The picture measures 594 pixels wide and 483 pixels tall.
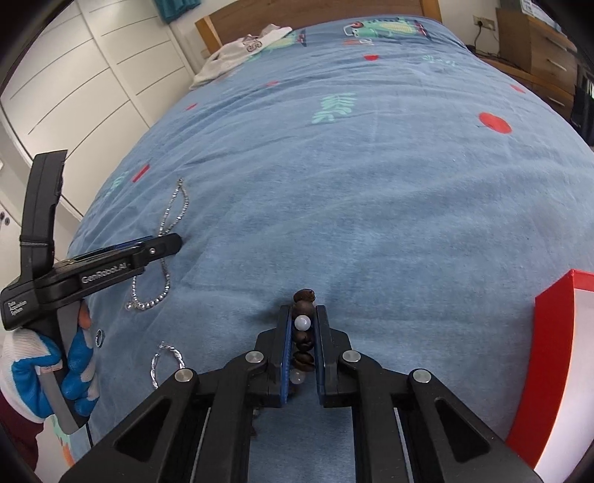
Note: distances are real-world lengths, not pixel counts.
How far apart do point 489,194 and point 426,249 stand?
0.07 metres

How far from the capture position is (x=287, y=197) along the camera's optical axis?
164mm

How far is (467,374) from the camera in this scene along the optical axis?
7.5cm

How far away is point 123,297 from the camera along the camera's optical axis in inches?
6.75

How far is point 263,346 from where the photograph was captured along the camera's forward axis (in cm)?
8.4

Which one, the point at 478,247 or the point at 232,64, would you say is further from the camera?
the point at 232,64

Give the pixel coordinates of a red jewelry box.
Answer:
(557, 372)

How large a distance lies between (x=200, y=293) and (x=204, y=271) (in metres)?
0.02

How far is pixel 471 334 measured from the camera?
84mm

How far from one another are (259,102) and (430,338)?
0.39 metres

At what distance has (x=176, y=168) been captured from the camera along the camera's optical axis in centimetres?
26.3

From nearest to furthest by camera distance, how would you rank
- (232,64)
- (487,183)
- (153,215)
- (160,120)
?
(487,183)
(153,215)
(160,120)
(232,64)

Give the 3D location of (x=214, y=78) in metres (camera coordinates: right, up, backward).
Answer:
(-0.442, 0.871, -0.833)

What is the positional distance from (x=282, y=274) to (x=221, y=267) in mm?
46

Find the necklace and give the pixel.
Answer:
[167, 282]

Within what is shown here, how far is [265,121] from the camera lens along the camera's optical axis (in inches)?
10.27

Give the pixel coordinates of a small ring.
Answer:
[98, 337]

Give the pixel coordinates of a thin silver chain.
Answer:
[167, 362]

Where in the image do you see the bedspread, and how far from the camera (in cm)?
(371, 186), 14.8 cm

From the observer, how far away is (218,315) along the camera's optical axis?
12.6 cm

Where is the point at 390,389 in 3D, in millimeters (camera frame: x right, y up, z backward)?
(28, -43, -59)

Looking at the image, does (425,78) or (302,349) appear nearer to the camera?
(302,349)
